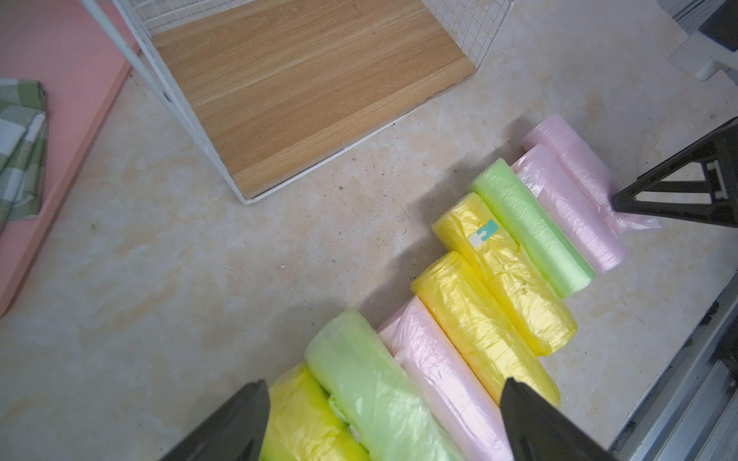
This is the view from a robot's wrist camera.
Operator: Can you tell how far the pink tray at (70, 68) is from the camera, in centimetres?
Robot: approximately 23.6 cm
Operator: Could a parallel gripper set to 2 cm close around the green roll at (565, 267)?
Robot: no
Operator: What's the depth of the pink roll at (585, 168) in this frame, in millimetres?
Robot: approximately 263 mm
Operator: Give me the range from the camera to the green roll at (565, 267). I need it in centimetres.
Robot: approximately 22.1 cm
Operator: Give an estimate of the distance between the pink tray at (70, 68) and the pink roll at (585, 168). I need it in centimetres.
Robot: approximately 49.7 cm
